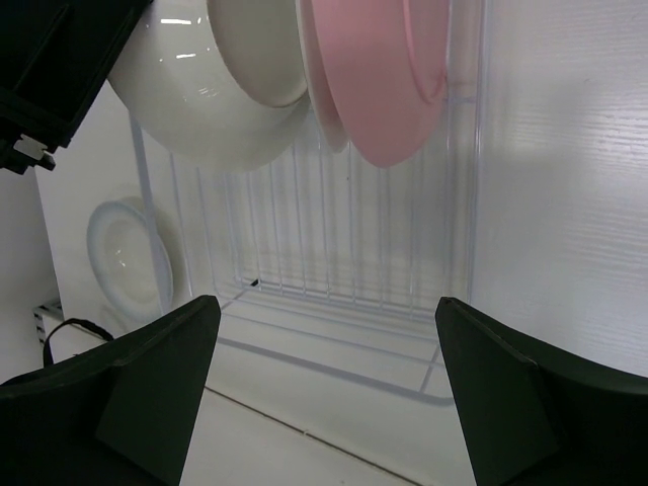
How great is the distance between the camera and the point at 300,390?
0.510 m

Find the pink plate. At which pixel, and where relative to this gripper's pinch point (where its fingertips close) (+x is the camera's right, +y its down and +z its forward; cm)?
(380,71), offset (2.5, -10.1, 2.8)

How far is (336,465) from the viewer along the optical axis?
1.658ft

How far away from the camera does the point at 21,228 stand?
30.80 inches

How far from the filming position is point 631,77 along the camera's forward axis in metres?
0.273

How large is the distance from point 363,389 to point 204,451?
0.351m

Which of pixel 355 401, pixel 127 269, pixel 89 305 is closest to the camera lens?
pixel 355 401

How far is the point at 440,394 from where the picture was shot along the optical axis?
412mm

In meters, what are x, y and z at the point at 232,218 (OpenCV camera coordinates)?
(-0.121, -0.036, 0.487)

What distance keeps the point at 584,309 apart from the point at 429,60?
24.6 cm

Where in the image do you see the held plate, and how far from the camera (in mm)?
(203, 111), 216 mm

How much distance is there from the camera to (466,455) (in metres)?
0.417

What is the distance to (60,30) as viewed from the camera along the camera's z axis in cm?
17.2

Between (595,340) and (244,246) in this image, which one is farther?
(244,246)

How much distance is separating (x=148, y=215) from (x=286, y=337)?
0.250 meters

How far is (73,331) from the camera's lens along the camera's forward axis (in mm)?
755

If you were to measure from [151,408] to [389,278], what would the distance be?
1.072 ft

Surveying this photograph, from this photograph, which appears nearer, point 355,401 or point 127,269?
point 355,401

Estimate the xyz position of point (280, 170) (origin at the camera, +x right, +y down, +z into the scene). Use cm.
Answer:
(-5.5, -8.4, 43.5)
